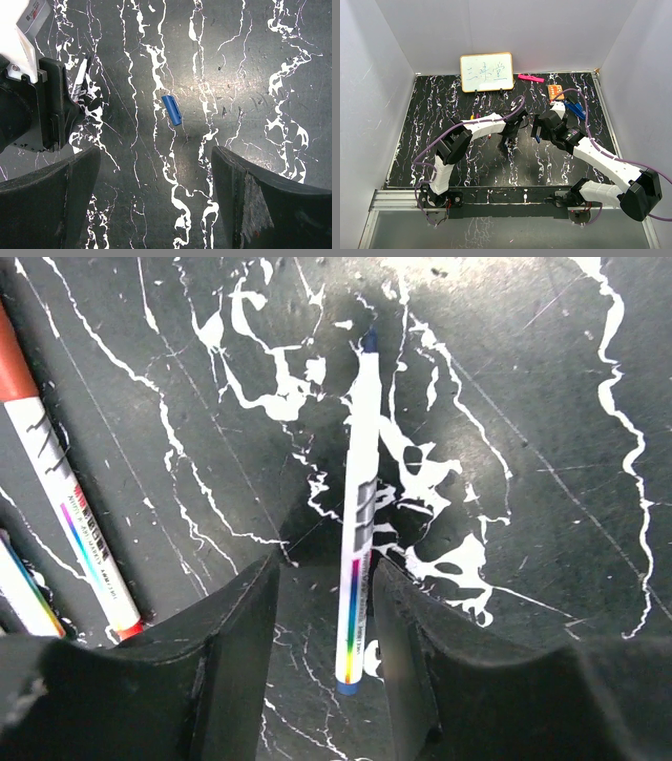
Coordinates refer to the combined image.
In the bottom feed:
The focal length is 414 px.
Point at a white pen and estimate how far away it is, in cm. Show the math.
Location: (358, 530)
Edge pixels: (343, 509), (374, 512)
Size in pixels = √((374 − 343)² + (512 − 509)²) = 31 px
Actual size ≈ 1.0 cm
Depth = focal length × actual size ÷ size in pixels = 414 × 1.0 ÷ 31 = 13.4 cm
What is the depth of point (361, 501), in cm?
13.3
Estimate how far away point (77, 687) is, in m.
0.038
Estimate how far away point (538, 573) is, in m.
0.144
